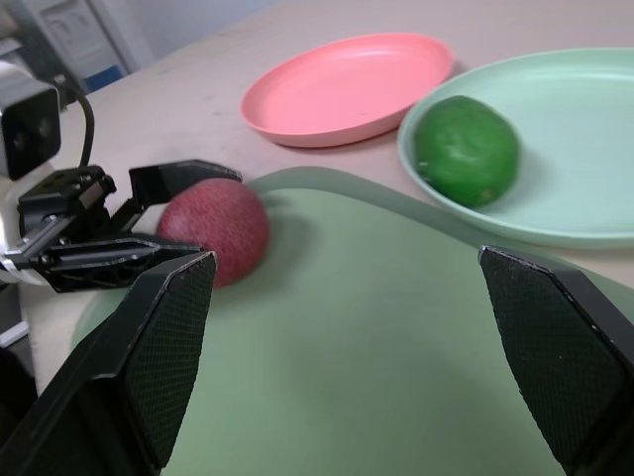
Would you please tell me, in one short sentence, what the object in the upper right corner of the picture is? It is a pale green plate or shallow dish.
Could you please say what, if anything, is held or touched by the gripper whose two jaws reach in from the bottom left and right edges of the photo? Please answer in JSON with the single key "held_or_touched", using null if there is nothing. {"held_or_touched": null}
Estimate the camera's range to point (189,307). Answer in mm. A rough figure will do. 83 millimetres
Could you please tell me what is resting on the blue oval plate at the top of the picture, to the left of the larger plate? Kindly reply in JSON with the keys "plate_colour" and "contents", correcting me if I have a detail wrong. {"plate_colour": "pink, not blue", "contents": "nothing, it is empty"}
